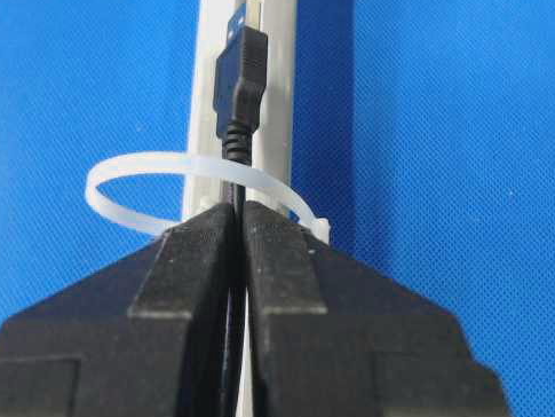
what's the real distance point (301, 17) to point (15, 1)
In millimeters, please. Tell me briefly.
Answer: approx 100 millimeters
From the camera, how far is point (369, 214), in millimeters? Tell me briefly.
Answer: The camera is 232 millimeters from point (369, 214).
Has point (103, 8) got more than 500 millimeters of space between it and the camera?
Answer: No.
Of point (301, 17) and point (115, 218), which sits deeper in the scene? Tell me briefly.
Answer: Point (301, 17), it's more distant.
What depth would a depth sensor at the camera report for point (45, 170), in millimeters? Tell me briefly.
Answer: Roughly 232 millimeters from the viewpoint.
